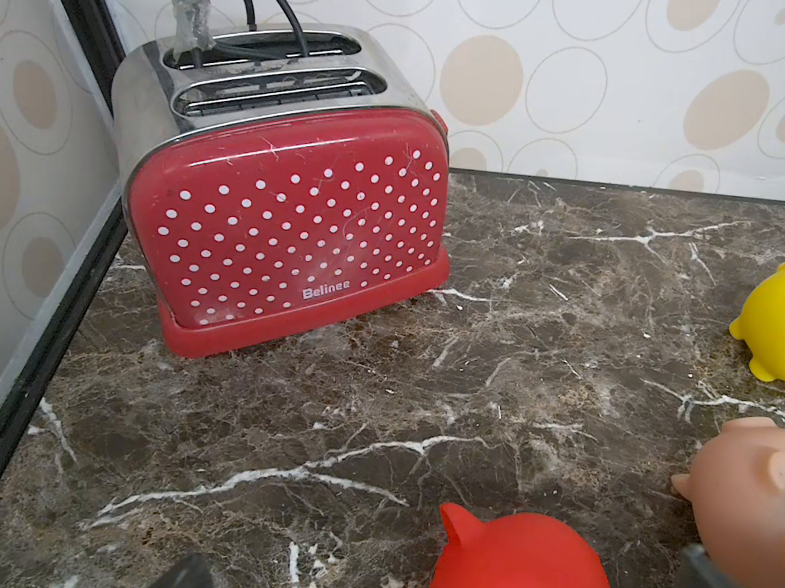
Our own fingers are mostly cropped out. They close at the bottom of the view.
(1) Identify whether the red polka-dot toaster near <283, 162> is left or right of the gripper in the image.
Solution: left
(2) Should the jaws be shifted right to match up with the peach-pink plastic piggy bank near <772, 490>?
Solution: yes
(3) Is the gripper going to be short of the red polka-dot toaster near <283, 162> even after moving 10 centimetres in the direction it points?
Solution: yes
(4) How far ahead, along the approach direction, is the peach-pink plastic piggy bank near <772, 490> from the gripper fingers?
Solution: about 16.6 centimetres
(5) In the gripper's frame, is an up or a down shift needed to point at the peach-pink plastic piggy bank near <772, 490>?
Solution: down
